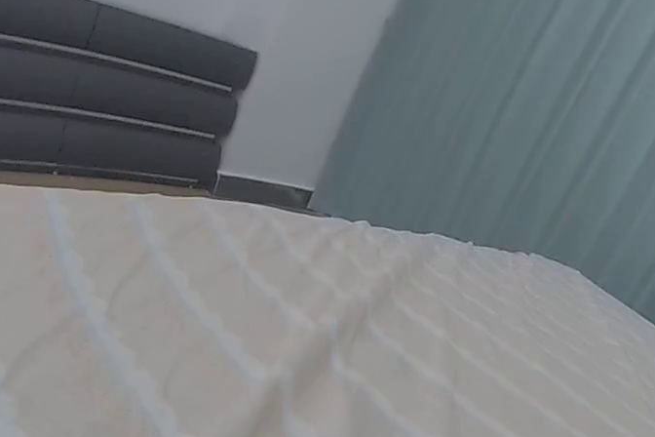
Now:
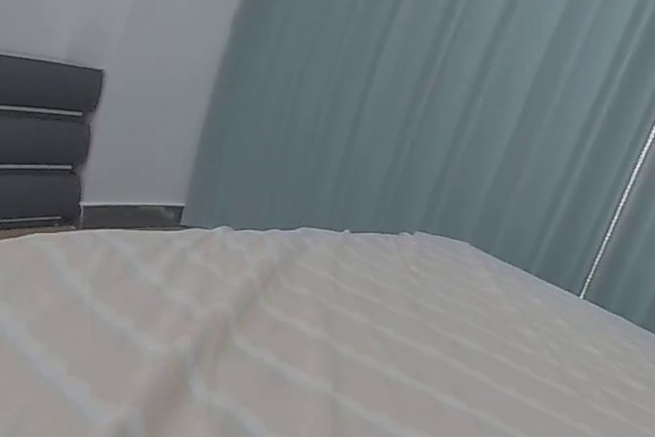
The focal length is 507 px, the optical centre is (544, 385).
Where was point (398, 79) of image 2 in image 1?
[533, 104]
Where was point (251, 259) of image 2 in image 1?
[387, 256]
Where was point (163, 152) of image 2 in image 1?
[302, 138]
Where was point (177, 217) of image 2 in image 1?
[306, 200]
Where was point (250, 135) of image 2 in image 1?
[385, 134]
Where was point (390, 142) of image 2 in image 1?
[517, 163]
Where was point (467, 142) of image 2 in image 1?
[591, 174]
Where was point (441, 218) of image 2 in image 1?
[555, 242]
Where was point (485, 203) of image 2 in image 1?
[600, 235]
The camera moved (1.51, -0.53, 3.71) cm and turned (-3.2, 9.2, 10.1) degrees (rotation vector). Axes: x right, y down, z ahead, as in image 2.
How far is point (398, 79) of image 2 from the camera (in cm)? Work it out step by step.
In image 1: (533, 104)
Lens distortion: too large to triangulate
Estimated depth ≈ 147.2 cm
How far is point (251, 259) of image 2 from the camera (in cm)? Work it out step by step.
In image 1: (387, 256)
Lens distortion: too large to triangulate
Estimated depth ≈ 52.0 cm
